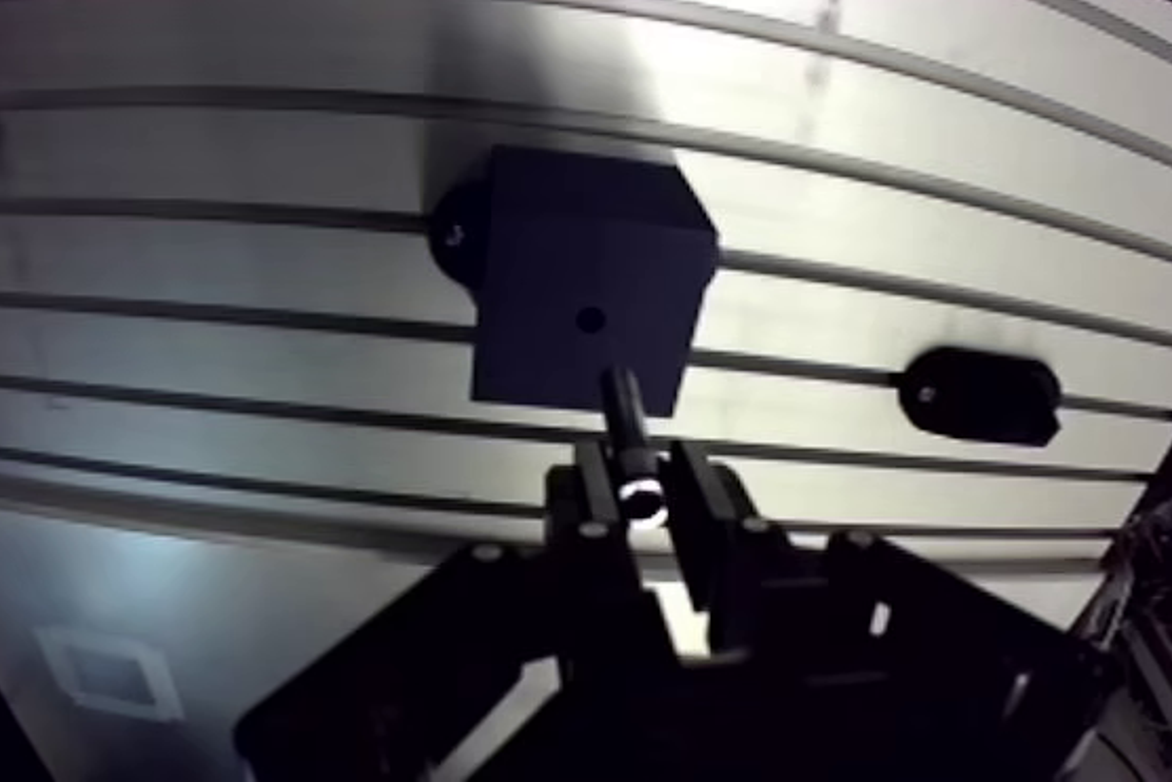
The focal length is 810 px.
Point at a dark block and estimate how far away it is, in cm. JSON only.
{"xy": [601, 239], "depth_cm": 25.3}
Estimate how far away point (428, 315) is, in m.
0.349
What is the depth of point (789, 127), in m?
0.297
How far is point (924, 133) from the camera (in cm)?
29.4
